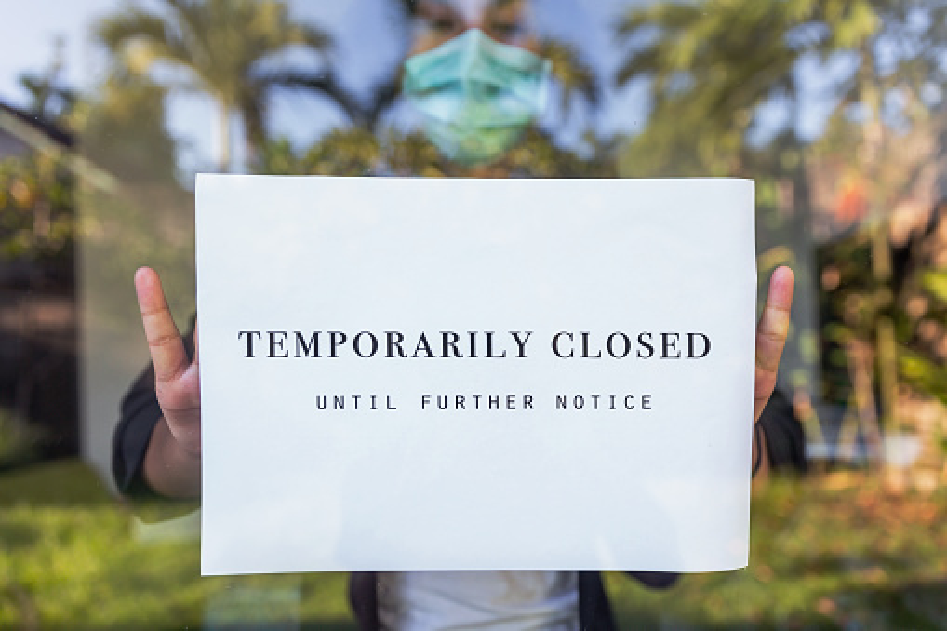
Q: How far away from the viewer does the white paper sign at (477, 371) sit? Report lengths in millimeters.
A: Estimated at 619 millimeters.
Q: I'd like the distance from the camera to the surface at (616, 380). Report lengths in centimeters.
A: Around 62.0 centimeters.
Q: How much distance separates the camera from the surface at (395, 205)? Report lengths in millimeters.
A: The camera is 612 millimeters from the surface at (395, 205).
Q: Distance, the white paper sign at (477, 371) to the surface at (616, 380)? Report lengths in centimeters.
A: Roughly 8.3 centimeters in a straight line.
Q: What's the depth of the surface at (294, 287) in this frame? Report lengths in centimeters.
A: About 61.2 centimeters.
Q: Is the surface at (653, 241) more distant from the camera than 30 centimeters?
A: Yes
